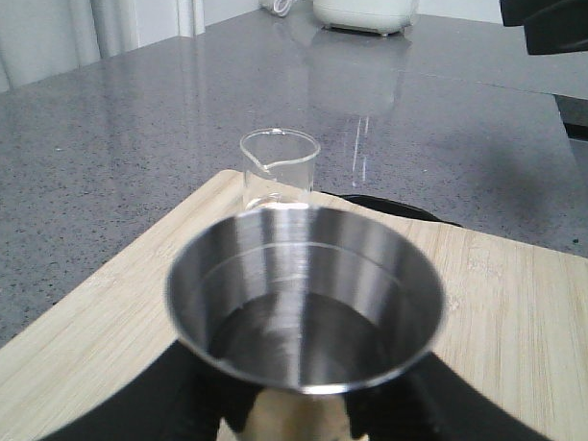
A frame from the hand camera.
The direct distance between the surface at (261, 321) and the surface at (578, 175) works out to 0.451 m.
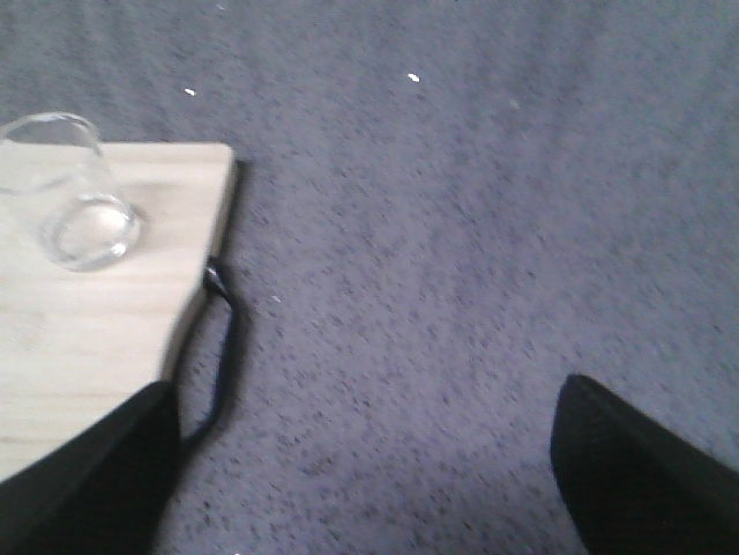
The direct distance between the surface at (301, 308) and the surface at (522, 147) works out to 0.173 m.
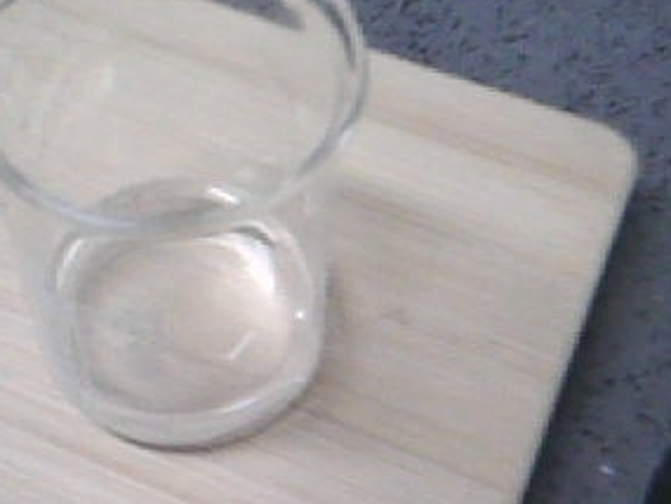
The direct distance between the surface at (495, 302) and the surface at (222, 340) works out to 0.045 m.
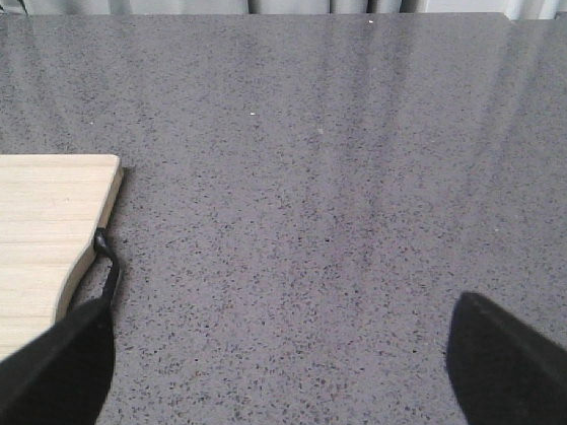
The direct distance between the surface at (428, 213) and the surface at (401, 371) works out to 0.142 m.
